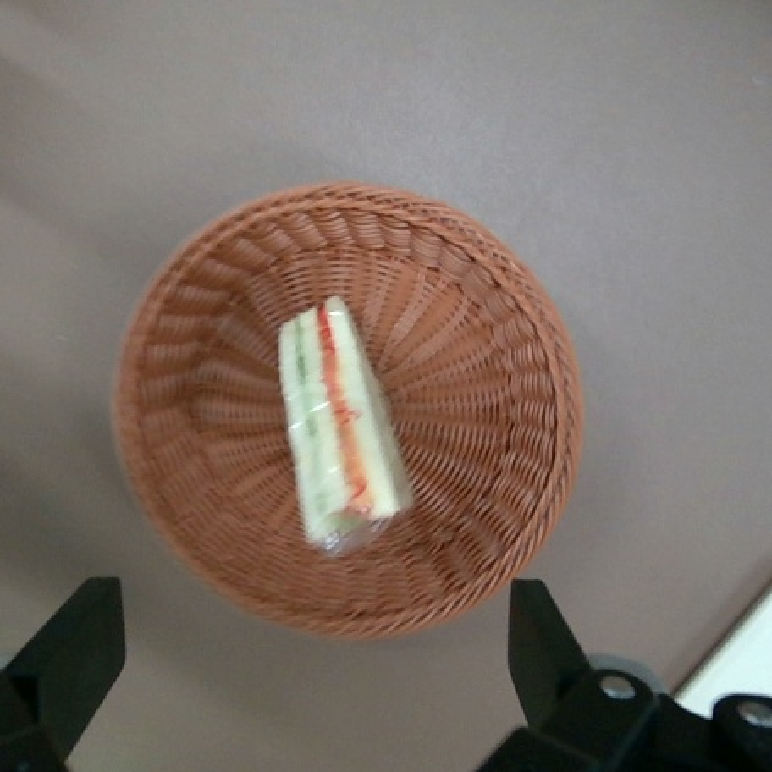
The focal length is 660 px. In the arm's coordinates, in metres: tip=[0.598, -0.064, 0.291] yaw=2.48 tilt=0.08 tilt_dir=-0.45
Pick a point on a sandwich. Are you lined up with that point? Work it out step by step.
Sandwich: pixel (336, 425)
Where the gripper would land: (383, 381)
Gap right in the image ≈ -0.023 m
Gap up in the image ≈ -0.013 m
Image right, in the arm's axes = (cos(yaw), sin(yaw)) = (cos(2.48), sin(2.48)) = (-0.789, 0.614)
Image up, in the arm's axes = (-sin(yaw), cos(yaw)) = (-0.614, -0.789)
Move = gap right × image right + gap up × image up = -0.023 × (-0.789, 0.614) + (-0.013) × (-0.614, -0.789) = (0.026, -0.004) m
Target = tip + move = (0.598, -0.064) + (0.026, -0.004) = (0.624, -0.068) m
Length of the move = √(0.026² + (-0.004)²) = 0.026 m
Lined up (within 0.02 m)? 0.026 ≥ 0.02, so no
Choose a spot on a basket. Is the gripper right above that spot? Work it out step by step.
Basket: pixel (501, 302)
Where the gripper would land: (383, 381)
Gap right in the image ≈ 0.073 m
Gap up in the image ≈ 0.052 m
Image right, in the arm's axes = (cos(yaw), sin(yaw)) = (cos(2.48), sin(2.48)) = (-0.789, 0.614)
Image up, in the arm's axes = (-sin(yaw), cos(yaw)) = (-0.614, -0.789)
Move = gap right × image right + gap up × image up = 0.073 × (-0.789, 0.614) + 0.052 × (-0.614, -0.789) = (-0.090, 0.004) m
Target = tip + move = (0.598, -0.064) + (-0.090, 0.004) = (0.508, -0.060) m
Length of the move = √((-0.090)² + 0.004²) = 0.090 m
Lined up (within 0.02 m)? 0.090 ≥ 0.02, so no
